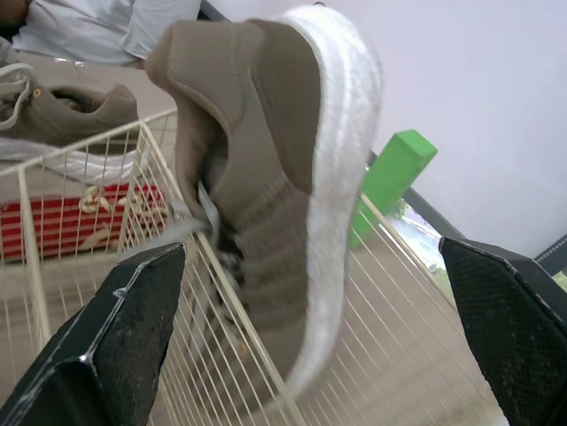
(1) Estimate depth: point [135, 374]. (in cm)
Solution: Roughly 6.7 centimetres.
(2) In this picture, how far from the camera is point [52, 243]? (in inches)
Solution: Maybe 11.6 inches.
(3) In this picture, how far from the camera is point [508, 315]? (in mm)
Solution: Point [508, 315] sits about 70 millimetres away.
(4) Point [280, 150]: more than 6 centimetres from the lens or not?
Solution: Yep.
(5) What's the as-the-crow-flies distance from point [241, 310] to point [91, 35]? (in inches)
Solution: Just about 35.3 inches.
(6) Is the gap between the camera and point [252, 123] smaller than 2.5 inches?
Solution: Nope.
